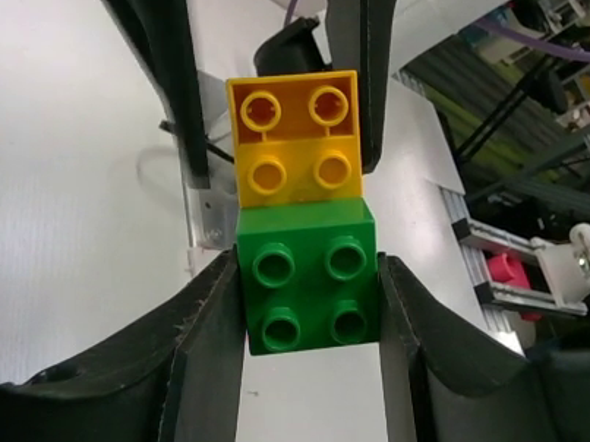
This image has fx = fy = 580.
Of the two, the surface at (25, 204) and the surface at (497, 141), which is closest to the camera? surface at (25, 204)
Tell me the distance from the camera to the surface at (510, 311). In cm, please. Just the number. 89.2
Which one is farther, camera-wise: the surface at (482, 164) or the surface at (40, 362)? surface at (482, 164)
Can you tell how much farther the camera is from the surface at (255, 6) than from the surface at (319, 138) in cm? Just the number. 59.6
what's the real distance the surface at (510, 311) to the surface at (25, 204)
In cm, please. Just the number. 73.4
